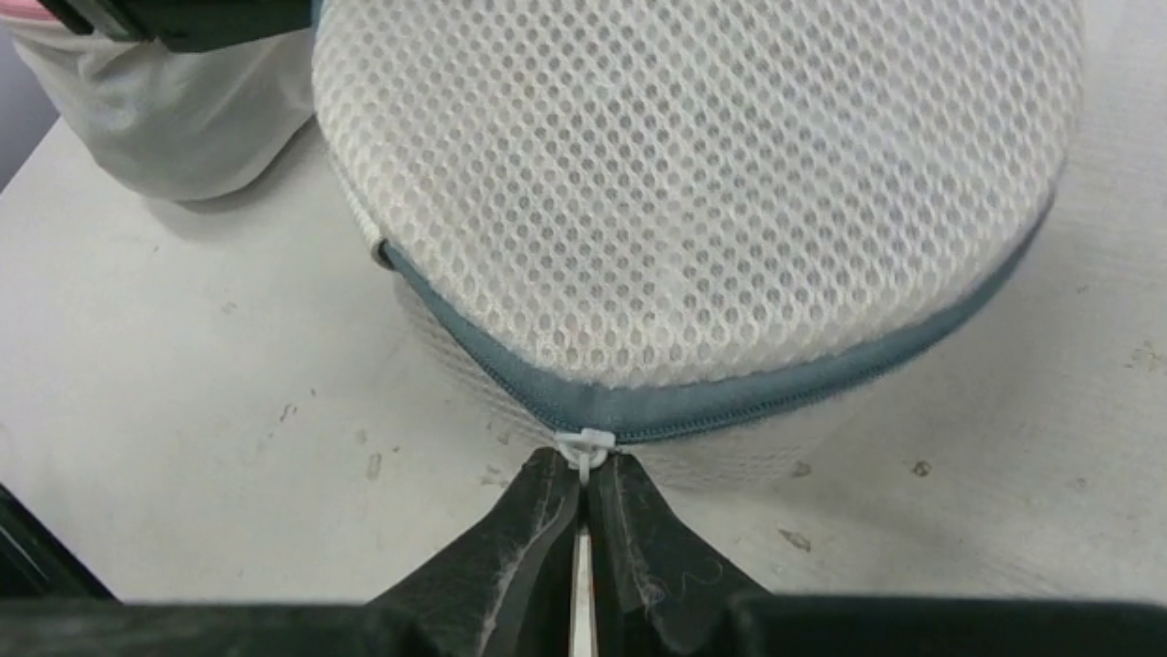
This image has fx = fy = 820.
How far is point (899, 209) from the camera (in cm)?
14.8
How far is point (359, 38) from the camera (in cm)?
16.6
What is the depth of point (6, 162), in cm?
59.3
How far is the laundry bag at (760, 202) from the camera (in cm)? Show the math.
True span ≈ 13.4 cm
Edge pixels: (349, 202), (1051, 202)
Span in the image = 1051 - 349 = 702 px
Distance from the camera = focal length * true span / span in the image = 820 * 13.4 / 702 = 15.7 cm
